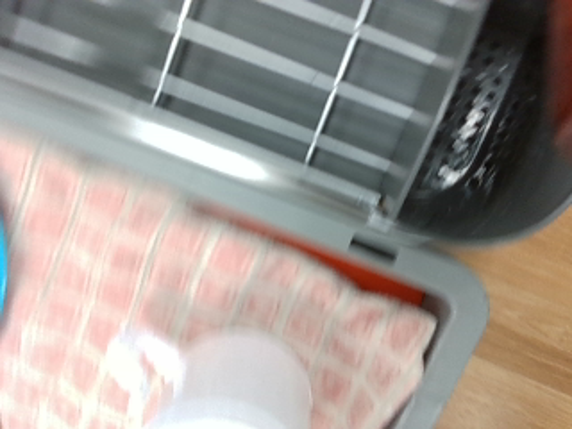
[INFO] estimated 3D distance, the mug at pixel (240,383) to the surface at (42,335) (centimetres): 11.2
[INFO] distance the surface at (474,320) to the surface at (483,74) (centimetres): 12.6
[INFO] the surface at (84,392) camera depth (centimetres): 26.2
